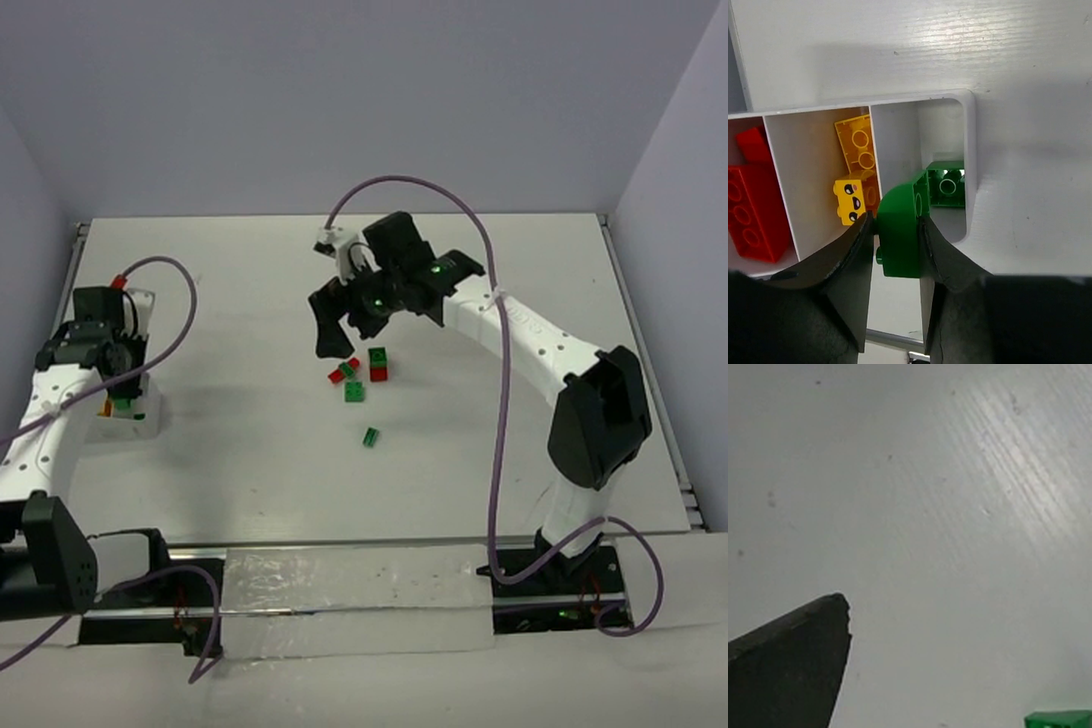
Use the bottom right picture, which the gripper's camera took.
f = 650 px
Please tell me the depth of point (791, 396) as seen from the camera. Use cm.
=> 39.3 cm
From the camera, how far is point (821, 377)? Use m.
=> 0.381 m
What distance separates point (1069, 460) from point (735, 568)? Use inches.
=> 8.7 in
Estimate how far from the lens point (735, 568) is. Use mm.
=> 425 mm
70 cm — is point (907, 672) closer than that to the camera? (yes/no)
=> yes
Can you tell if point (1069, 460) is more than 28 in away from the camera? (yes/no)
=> no
